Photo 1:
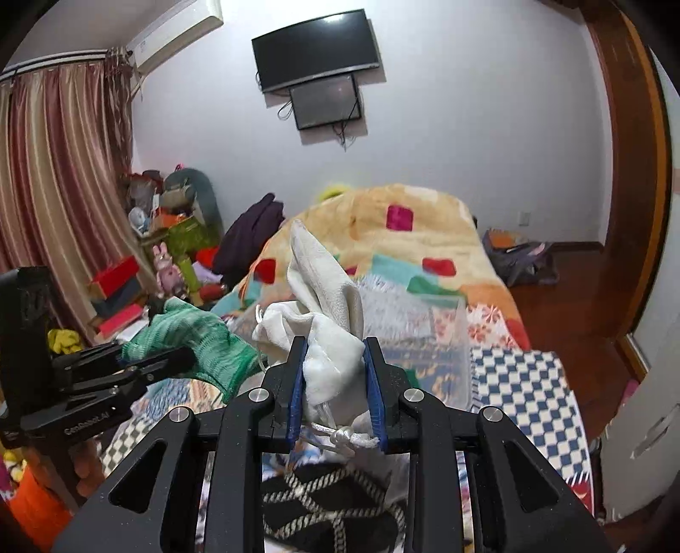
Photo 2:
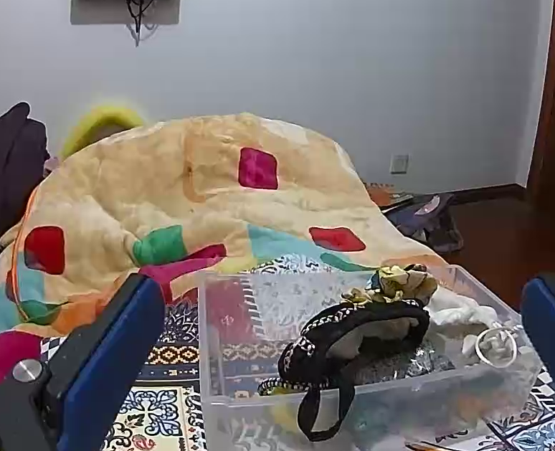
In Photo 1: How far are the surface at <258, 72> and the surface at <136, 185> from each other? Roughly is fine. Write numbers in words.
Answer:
one hundred twenty-nine centimetres
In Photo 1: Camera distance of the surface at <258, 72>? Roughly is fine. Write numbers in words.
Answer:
one hundred nineteen centimetres
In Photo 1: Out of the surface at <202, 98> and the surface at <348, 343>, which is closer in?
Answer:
the surface at <348, 343>
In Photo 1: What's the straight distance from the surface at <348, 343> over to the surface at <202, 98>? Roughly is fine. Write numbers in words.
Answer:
two hundred seven centimetres
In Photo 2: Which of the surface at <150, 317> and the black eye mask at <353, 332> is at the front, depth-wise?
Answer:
the surface at <150, 317>
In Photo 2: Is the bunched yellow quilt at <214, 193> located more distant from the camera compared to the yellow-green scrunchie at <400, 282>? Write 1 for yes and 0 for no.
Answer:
1
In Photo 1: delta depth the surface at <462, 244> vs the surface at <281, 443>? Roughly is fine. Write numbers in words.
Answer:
sixty-four centimetres
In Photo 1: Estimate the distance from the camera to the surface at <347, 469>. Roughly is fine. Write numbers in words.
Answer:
eighteen centimetres
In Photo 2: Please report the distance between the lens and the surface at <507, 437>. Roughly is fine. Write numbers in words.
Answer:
twenty-eight centimetres
